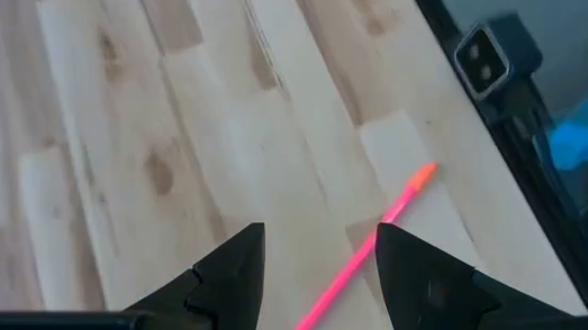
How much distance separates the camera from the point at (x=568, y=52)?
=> 29.8 cm.
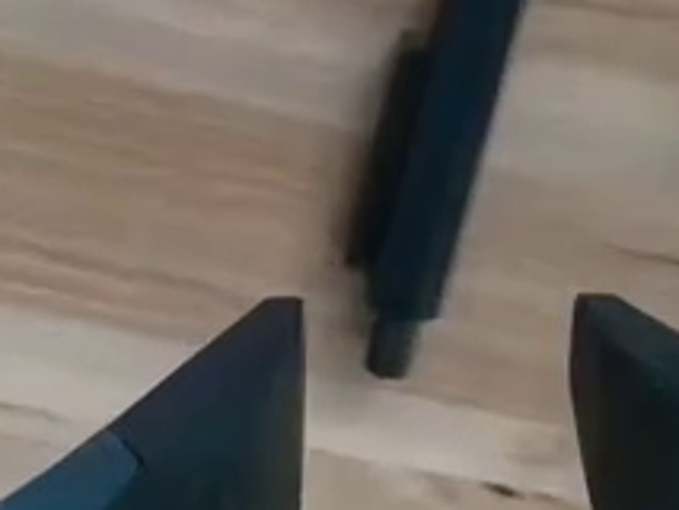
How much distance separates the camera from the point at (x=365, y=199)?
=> 12.8 cm.
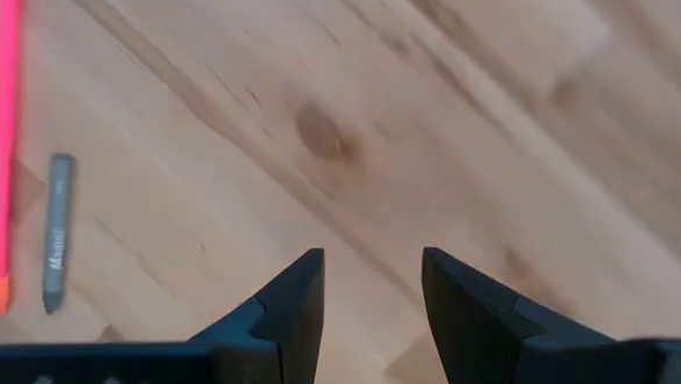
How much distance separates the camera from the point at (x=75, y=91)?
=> 18.2 cm.
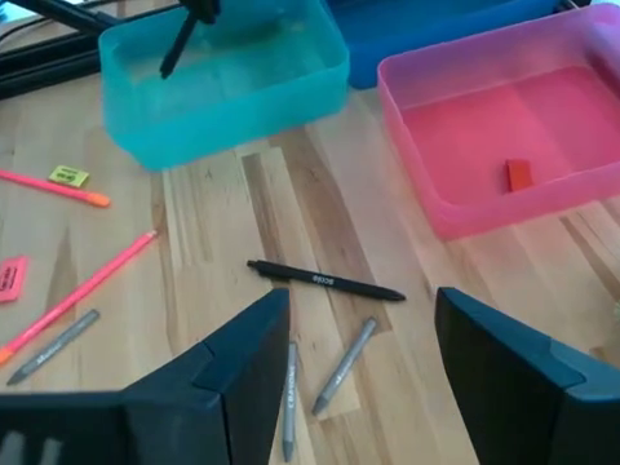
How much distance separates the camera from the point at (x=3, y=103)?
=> 57.1 cm.
